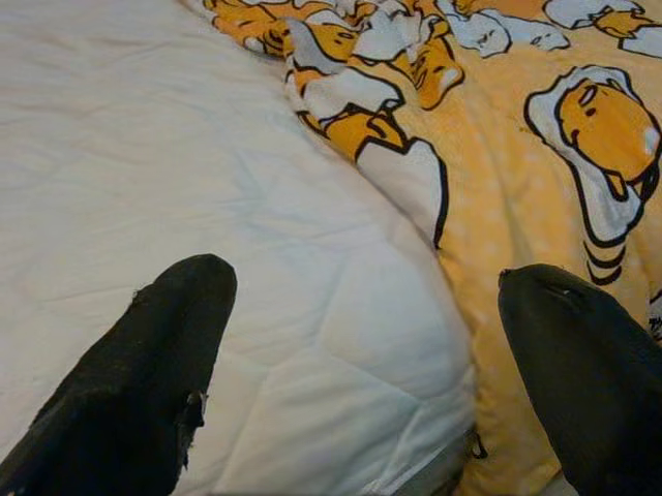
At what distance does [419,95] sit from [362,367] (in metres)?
0.28

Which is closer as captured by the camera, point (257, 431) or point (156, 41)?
point (257, 431)

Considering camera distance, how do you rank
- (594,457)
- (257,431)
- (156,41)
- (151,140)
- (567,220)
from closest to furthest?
(594,457), (257,431), (567,220), (151,140), (156,41)

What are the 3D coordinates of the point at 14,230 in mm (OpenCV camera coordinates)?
(-276, -18, 362)

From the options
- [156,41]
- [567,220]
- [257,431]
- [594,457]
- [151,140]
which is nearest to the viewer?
[594,457]

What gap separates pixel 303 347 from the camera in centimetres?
28.5

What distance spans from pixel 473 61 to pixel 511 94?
77 mm

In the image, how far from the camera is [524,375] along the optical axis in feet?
0.29

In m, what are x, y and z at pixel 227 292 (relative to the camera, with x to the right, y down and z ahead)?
(-0.025, 0.009, 0.097)

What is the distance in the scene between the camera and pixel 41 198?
0.39 meters

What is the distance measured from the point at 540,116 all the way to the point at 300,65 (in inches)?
10.50

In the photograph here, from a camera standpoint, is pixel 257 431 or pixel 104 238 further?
pixel 104 238

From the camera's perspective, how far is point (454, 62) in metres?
0.45

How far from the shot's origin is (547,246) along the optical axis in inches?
12.76

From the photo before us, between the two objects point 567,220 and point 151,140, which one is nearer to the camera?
point 567,220

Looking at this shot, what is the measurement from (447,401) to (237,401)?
145 mm

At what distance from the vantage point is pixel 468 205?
31.7 centimetres

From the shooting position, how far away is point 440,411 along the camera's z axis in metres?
0.30

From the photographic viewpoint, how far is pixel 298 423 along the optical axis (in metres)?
0.27

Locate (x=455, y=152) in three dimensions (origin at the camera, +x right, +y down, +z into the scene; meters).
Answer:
(0.099, -0.082, 0.349)

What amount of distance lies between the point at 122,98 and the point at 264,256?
331mm

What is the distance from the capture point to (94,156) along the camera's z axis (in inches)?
16.97

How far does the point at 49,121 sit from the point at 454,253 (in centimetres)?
47.6
